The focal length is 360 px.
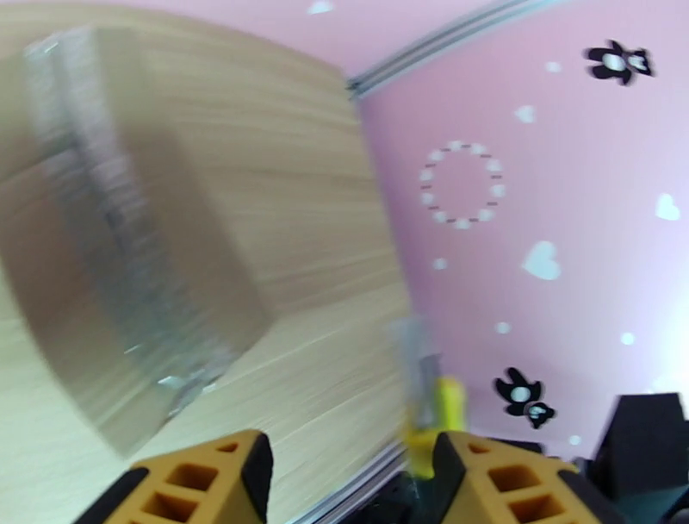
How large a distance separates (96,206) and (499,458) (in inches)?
7.48

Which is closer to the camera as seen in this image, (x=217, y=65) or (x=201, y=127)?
(x=201, y=127)

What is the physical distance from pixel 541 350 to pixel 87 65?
724 mm

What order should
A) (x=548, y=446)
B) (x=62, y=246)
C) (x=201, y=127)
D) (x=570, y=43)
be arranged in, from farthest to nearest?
(x=548, y=446) > (x=570, y=43) > (x=201, y=127) > (x=62, y=246)

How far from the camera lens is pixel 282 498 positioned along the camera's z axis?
0.353m

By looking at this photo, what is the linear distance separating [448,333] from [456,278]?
112 millimetres

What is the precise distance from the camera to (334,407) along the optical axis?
1.496 ft

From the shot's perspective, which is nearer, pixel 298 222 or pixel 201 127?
pixel 201 127

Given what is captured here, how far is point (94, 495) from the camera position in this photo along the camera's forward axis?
20.1cm

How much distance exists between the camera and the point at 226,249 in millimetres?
208

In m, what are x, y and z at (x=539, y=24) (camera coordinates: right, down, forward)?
(0.359, -0.462, 0.483)

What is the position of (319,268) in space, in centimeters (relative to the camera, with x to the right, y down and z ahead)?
(-4.1, -0.1, 49.9)

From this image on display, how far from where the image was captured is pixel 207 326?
0.181 meters

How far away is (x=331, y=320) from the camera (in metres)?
0.491

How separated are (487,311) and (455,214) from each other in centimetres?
19.4

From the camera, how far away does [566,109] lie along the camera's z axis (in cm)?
49.8

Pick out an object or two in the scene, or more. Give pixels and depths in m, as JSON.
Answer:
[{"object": "blurred box", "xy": [181, 215], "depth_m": 0.186}]

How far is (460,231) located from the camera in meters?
0.664
